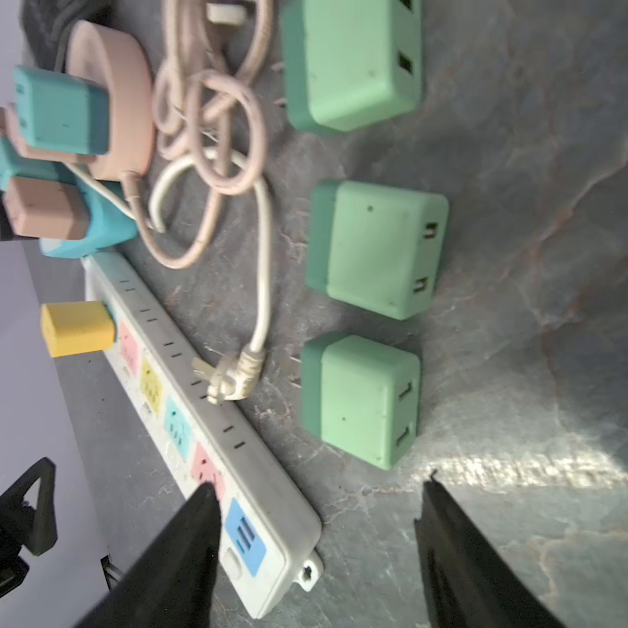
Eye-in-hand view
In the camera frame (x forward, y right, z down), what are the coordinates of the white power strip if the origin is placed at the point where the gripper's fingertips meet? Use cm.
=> (12.7, -6.5, 3.0)
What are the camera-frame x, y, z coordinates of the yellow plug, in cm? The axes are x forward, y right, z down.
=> (27.5, -18.3, 1.2)
